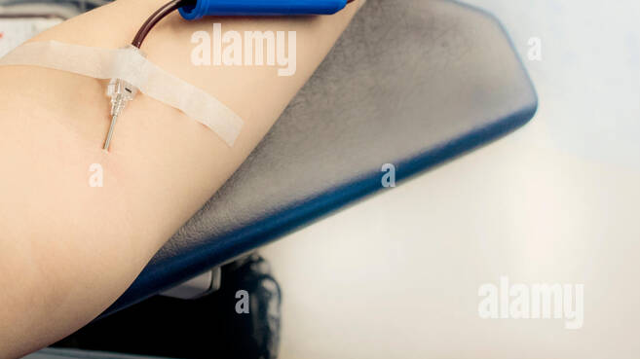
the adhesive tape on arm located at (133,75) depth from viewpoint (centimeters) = 33
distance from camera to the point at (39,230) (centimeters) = 30
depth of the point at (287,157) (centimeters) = 38
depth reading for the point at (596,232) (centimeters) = 60
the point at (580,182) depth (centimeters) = 61
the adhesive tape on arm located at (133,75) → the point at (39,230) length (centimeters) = 7
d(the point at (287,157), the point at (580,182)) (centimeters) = 32
